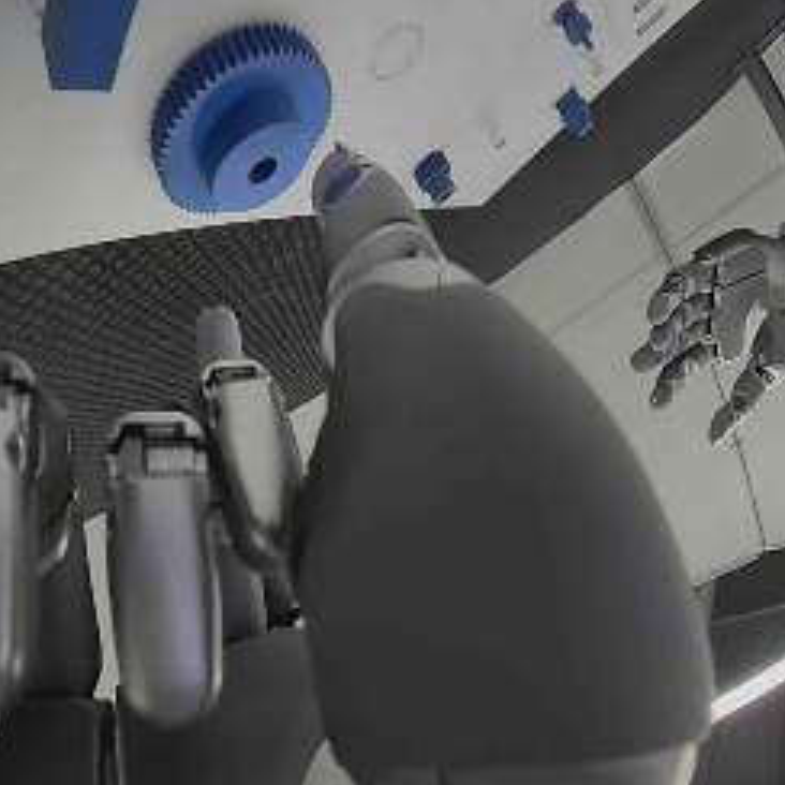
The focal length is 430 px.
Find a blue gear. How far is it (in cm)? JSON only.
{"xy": [236, 127], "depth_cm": 11.5}
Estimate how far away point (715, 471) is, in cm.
110.4
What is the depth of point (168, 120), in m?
0.11
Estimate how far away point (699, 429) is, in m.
1.13
